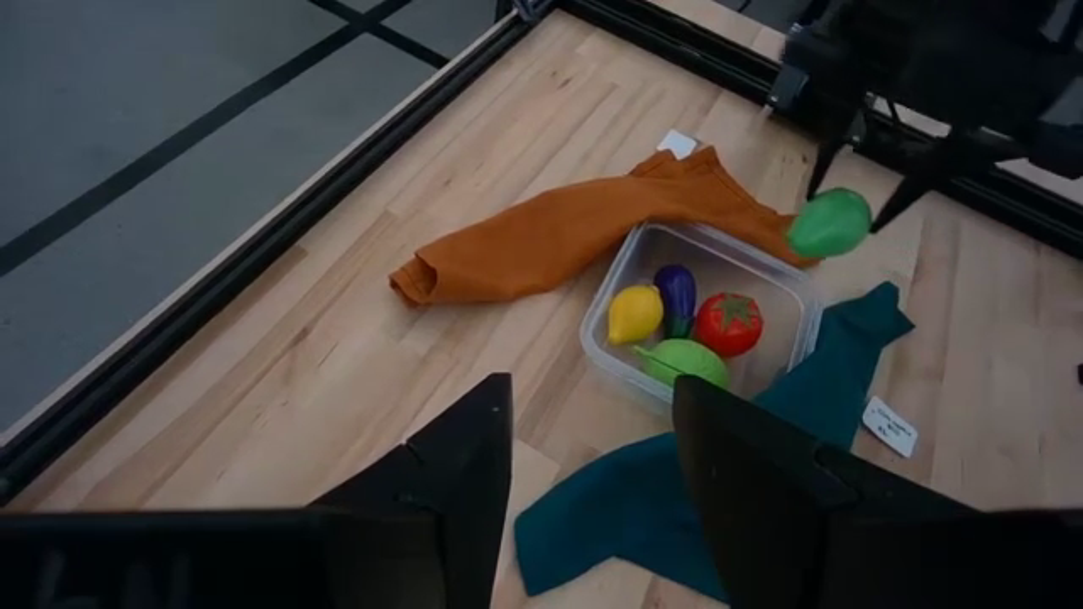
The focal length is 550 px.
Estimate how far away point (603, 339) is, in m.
0.481
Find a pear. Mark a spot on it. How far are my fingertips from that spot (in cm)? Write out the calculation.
Where the fingertips would meet: pixel (595, 405), depth: about 11.0 cm
Pear: pixel (828, 222), depth: about 38.2 cm
Forward = object depth - fingertip depth = 38.2 - 11.0 = 27.2 cm
Right of the fingertips: about 18.9 cm
Down from the fingertips: about -8.0 cm
Total distance = sqrt(forward^2 + right^2 + down^2) = sqrt(27.2^2 + 18.9^2 + (-8.0)^2) = 34.1 cm
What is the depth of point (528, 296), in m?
0.494
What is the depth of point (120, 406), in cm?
38.7
